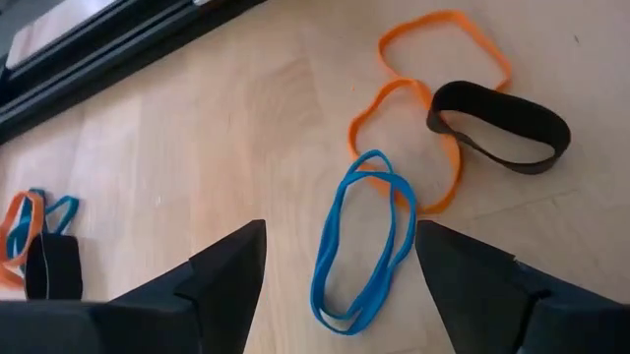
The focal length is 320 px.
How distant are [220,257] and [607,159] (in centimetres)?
14.3

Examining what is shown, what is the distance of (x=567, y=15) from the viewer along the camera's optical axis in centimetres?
14.3

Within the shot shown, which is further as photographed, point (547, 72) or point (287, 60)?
point (287, 60)

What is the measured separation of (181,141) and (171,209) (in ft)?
0.16

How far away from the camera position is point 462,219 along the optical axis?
5.25 inches

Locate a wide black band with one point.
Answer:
[500,125]

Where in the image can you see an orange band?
[404,143]

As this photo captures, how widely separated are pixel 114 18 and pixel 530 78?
1.042 ft

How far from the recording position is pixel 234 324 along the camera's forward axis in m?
0.07

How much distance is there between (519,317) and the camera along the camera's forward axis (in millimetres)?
63

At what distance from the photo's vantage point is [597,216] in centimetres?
11.6

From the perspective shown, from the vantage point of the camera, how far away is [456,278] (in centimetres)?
8.5

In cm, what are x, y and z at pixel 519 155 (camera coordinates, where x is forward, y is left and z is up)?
(13.2, -8.4, 1.0)

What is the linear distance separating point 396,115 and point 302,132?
0.05m

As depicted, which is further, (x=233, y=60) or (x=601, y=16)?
(x=233, y=60)

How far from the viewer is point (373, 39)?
181 mm

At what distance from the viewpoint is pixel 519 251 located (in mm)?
122

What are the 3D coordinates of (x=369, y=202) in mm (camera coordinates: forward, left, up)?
(152, -25, -10)

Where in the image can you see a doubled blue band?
[359, 241]

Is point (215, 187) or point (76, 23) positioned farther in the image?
point (76, 23)
